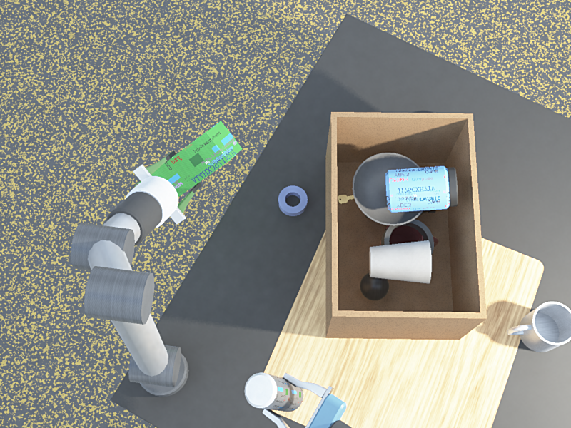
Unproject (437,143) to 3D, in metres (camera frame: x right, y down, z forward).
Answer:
(0.299, -0.139, 1.530)

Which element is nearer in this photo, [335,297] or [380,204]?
[335,297]

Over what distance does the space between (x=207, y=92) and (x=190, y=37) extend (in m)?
0.222

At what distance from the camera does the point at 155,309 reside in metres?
2.384

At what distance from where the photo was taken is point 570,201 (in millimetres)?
1603

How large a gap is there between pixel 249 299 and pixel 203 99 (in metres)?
1.226

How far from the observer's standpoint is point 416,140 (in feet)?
4.983

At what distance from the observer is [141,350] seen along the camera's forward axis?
3.999 feet

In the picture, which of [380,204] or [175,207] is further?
[380,204]

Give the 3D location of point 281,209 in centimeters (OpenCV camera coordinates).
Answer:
(-0.8, -0.9, 158.8)

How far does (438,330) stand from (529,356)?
22.1cm

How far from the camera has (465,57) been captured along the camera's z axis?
2.662 meters

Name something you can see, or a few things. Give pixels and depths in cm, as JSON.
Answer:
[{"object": "box", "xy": [199, 158], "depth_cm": 141.2}, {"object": "can", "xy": [273, 393], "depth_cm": 117.5}]

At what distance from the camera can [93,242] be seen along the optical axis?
1154mm

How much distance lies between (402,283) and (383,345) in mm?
130

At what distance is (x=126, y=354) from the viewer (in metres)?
2.341

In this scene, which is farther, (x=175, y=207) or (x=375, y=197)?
(x=375, y=197)

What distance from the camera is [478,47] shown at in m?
2.675
